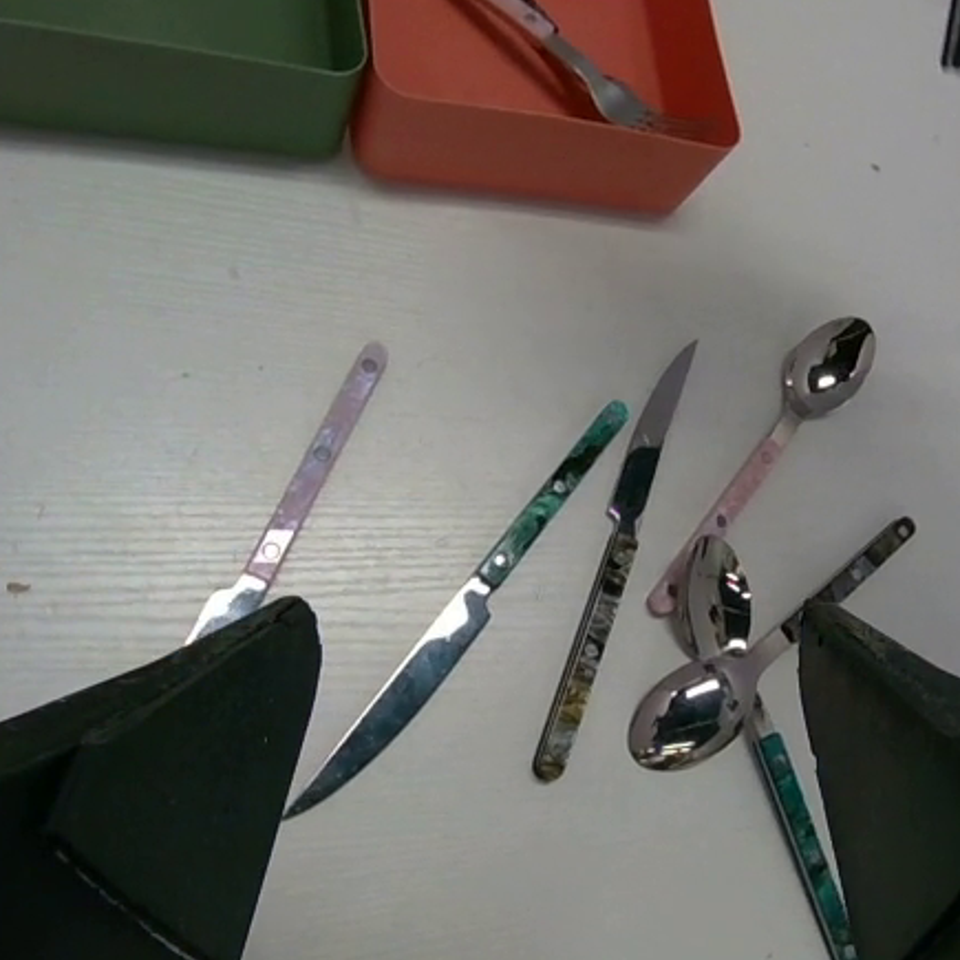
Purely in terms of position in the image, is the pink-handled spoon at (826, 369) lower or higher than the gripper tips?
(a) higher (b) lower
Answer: a
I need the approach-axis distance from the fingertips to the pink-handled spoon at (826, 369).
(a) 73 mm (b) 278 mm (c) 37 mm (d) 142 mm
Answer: b
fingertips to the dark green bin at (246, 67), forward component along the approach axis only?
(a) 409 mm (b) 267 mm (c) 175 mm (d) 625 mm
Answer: b
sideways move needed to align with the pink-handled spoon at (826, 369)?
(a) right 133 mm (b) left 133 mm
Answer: a
